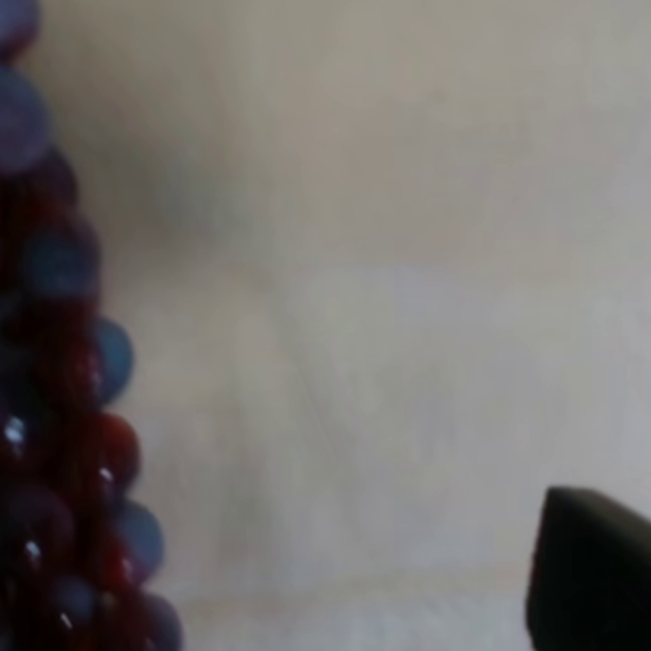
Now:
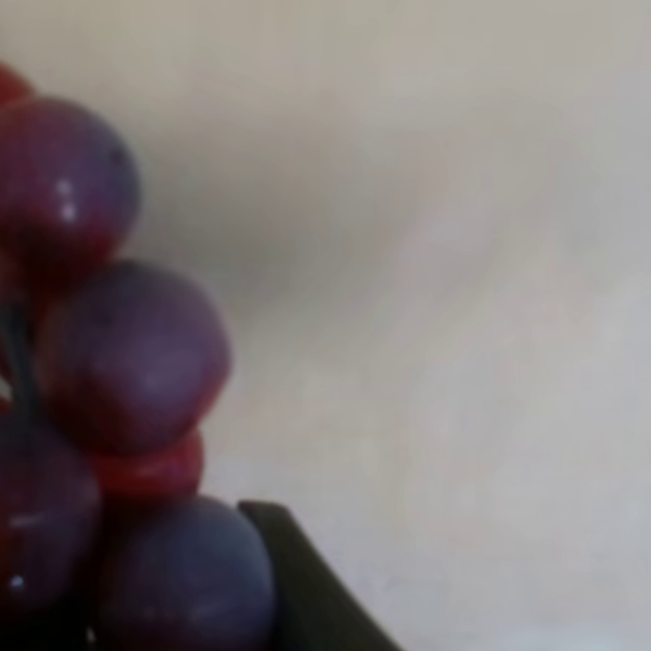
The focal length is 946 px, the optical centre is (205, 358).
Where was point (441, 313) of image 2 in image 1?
out of view
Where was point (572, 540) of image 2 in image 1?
[370, 193]
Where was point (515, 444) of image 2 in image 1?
[312, 109]
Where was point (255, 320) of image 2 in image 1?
[83, 7]
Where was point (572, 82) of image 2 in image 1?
out of view
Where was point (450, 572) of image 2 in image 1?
[270, 225]
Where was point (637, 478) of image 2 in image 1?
[419, 135]
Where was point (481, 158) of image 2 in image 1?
out of view
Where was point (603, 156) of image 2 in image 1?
out of view
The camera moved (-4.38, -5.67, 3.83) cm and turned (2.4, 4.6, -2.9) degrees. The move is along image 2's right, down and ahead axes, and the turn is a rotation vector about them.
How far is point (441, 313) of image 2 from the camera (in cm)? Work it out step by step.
Match in image 1: out of view, so can't triangulate
Depth by eye ≈ 15.3 cm
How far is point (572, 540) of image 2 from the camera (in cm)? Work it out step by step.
Match in image 1: (370, 193)
Lens distortion: small
Without the rotation = (370, 193) rotated by (-2.4, -4.6, 2.9) degrees = (299, 242)
Parallax in y = 242 − 540 = -298 px
Pixels from centre = 242 − 358 = -116 px
Depth = (focal length × move down − pixels from centre × move ahead) / parallax = (946 × (-5.67) − (-116) × 3.83) / (-298) = (-5363.82 − (-444.28)) / (-298) = -4919.54 / (-298) = 16.5 cm
